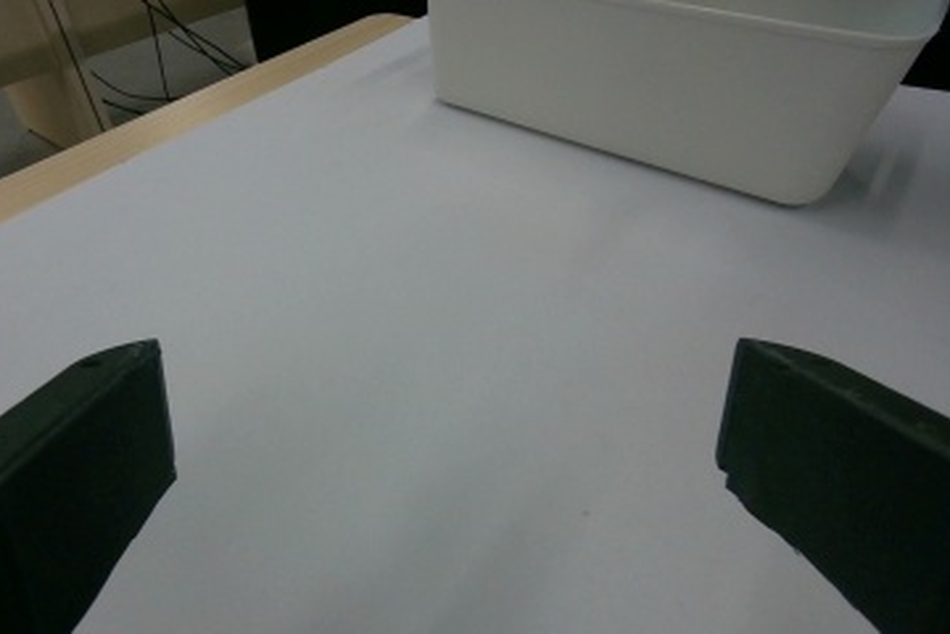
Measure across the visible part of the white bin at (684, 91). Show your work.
Real size ~ 25.4 cm
Opposite edges: (444, 103), (887, 103)
Size in pixels = 887 - 444 = 443 px
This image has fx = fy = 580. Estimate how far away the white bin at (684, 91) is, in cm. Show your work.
Depth = focal length * real size / size in pixels = 580 * 25.4 / 443 = 33.3 cm
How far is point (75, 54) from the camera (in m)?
1.477
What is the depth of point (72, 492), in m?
0.067
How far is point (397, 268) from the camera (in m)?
0.300
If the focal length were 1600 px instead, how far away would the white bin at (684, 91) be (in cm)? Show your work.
Depth = focal length * real size / size in pixels = 1600 * 25.4 / 443 = 91.7 cm
